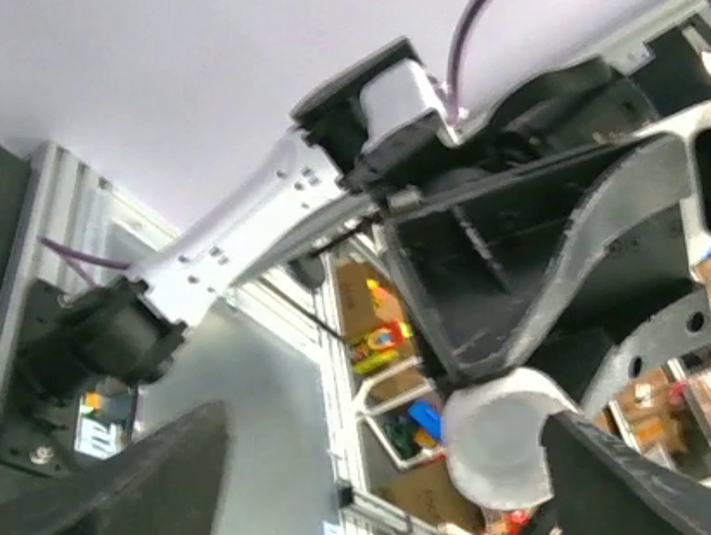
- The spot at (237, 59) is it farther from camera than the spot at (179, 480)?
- Yes
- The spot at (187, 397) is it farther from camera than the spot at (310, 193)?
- Yes
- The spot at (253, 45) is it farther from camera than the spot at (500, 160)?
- Yes
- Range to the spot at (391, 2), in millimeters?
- ~760 millimetres
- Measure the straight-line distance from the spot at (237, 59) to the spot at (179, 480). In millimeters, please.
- ~725 millimetres
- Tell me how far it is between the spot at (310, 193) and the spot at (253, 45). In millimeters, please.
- ~262 millimetres
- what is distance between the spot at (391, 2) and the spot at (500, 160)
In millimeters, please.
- ~490 millimetres
